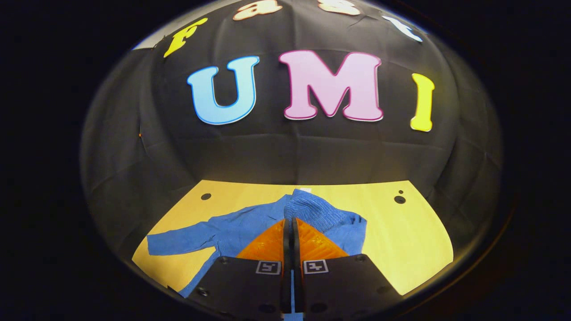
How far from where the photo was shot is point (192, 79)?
1.304 feet

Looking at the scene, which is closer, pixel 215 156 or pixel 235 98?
pixel 235 98

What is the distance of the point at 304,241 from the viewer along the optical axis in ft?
0.311

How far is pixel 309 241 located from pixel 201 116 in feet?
2.050

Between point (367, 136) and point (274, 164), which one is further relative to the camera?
point (274, 164)

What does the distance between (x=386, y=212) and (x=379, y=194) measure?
12.2 centimetres

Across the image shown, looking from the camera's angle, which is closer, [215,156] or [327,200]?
[327,200]

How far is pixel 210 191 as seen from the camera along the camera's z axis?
58.7cm

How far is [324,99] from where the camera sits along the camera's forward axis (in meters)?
0.426

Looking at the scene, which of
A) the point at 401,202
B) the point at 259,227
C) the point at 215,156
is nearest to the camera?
the point at 259,227

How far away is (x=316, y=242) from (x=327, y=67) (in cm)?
52.3

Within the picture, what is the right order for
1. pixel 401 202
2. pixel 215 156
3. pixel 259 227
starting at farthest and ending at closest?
1. pixel 215 156
2. pixel 401 202
3. pixel 259 227

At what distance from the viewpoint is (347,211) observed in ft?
1.391

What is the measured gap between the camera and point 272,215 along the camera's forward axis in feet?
1.446

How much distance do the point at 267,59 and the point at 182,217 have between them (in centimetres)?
74.0

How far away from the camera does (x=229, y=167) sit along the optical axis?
62.2cm

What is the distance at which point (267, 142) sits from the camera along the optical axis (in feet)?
1.770

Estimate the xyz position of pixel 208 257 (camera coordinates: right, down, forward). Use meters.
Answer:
(-0.218, 0.289, 0.269)

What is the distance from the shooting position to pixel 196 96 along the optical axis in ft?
1.448

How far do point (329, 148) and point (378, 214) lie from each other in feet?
1.102

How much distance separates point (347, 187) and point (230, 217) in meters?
0.493

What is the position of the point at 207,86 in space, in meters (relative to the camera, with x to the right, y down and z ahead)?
(-0.321, -0.356, 0.423)

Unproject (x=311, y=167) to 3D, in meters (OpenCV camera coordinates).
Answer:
(0.097, 0.014, 0.579)
